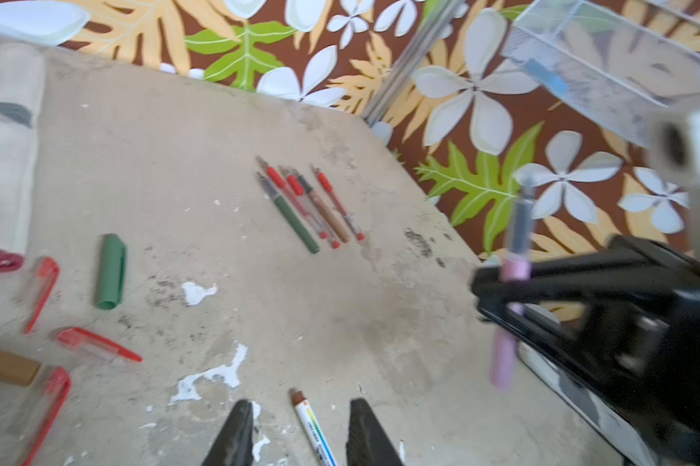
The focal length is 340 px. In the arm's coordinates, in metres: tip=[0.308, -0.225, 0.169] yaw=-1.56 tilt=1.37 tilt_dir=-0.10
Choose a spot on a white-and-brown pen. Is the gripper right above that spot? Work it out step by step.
White-and-brown pen: pixel (322, 447)
Going straight down, the gripper lands: below the picture
Error right in the picture ≈ 0.102 m
Error up in the picture ≈ 0.054 m
Picture right, in the arm's axes = (cos(yaw), sin(yaw)) = (cos(-1.56), sin(-1.56)) = (0.011, -1.000)
Picture up, in the arm's axes = (-sin(yaw), cos(yaw)) = (1.000, 0.011)
Move = error right × picture right + error up × picture up = 0.102 × (0.011, -1.000) + 0.054 × (1.000, 0.011) = (0.055, -0.101) m
Target = tip + move = (0.308, -0.225) + (0.055, -0.101) = (0.363, -0.326) m
Distance to move = √(0.055² + (-0.101)²) = 0.115 m
Lined up (within 0.02 m)? 0.115 ≥ 0.02, so no
